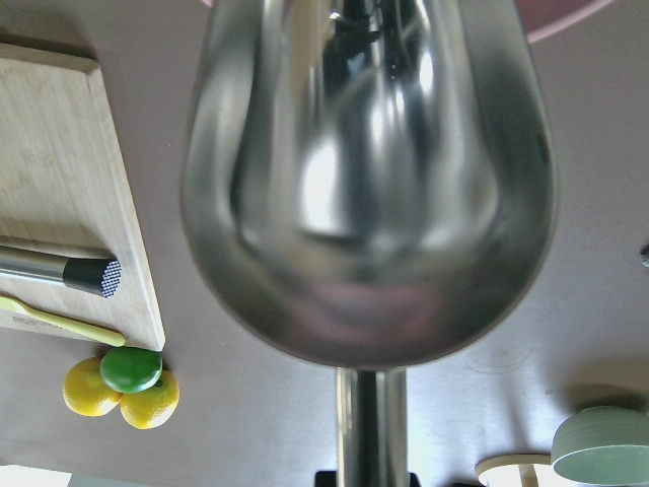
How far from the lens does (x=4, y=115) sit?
29.1 centimetres

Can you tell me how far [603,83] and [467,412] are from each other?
0.441 meters

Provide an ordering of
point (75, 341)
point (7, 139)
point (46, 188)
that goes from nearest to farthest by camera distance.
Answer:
point (7, 139) → point (46, 188) → point (75, 341)

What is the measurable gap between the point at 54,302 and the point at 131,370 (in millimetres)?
107

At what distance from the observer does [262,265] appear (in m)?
0.109

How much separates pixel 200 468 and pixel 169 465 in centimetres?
5.8

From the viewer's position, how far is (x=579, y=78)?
0.255 metres

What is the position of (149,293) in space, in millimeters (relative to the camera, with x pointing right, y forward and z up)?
(-163, 434, -48)

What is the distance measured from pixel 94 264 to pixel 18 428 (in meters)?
0.644

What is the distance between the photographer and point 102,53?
0.273m

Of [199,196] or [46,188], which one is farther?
[46,188]

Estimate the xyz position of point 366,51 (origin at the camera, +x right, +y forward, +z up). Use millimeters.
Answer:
(10, 118, 48)

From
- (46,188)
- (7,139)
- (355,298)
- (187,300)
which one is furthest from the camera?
(187,300)

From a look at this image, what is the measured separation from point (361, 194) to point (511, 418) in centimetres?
57.2

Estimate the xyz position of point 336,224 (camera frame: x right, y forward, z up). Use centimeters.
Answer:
(0.2, 10.4, 0.4)

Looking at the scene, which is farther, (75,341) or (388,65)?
(75,341)

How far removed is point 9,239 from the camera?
0.384m

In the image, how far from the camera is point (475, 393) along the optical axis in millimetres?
539

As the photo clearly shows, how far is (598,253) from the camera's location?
0.350 meters

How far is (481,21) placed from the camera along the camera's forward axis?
0.119 meters

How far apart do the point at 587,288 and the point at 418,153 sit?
0.339 m

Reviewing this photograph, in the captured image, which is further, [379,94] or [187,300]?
[187,300]

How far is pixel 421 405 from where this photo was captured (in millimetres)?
579
